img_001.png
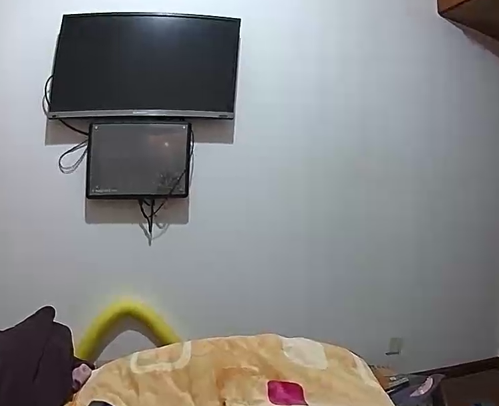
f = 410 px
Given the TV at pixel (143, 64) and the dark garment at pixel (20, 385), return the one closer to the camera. dark garment
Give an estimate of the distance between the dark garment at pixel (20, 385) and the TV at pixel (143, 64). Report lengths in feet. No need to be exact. 4
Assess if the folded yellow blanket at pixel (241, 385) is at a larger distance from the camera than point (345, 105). No
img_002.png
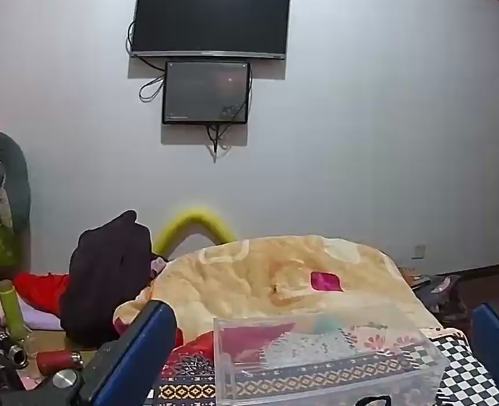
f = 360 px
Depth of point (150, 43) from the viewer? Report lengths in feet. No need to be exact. 5
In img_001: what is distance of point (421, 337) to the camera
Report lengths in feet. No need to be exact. 6
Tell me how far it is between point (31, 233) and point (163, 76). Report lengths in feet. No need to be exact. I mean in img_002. 3
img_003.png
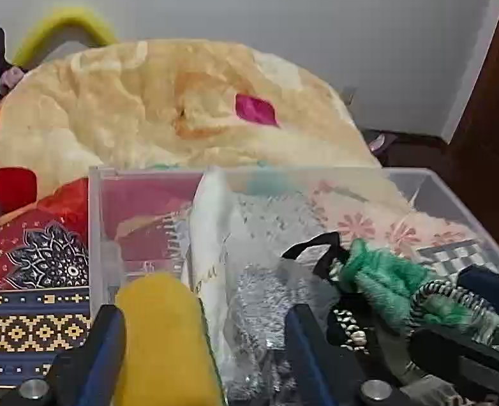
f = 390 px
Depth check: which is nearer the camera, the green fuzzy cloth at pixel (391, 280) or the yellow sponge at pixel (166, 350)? yellow sponge
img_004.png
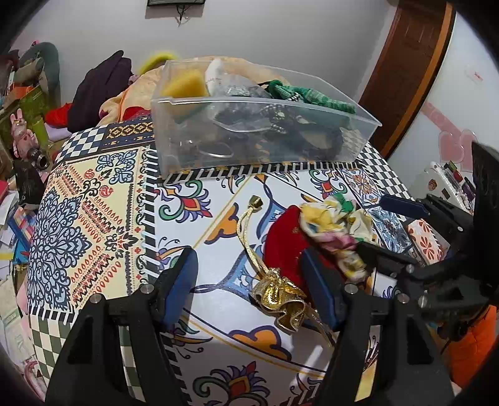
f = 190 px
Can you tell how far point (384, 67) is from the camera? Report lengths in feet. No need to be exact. 4
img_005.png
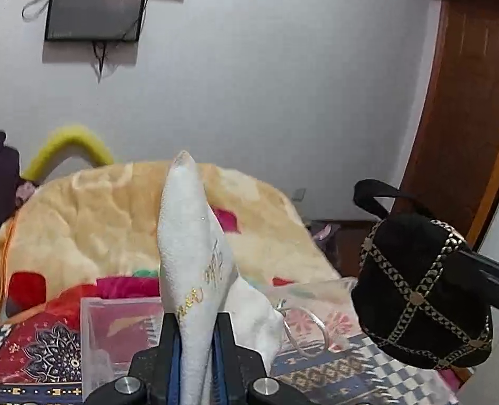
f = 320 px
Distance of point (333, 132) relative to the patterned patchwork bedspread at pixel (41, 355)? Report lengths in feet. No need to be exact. 6
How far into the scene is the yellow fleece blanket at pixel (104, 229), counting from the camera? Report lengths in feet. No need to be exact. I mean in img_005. 2
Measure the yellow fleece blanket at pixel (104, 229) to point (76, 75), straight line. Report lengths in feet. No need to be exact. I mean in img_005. 3
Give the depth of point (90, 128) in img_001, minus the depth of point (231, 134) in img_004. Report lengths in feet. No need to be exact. 4
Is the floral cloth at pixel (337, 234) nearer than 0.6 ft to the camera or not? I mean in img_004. Yes
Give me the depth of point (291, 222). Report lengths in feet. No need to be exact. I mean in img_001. 6
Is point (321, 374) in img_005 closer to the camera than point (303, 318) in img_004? No
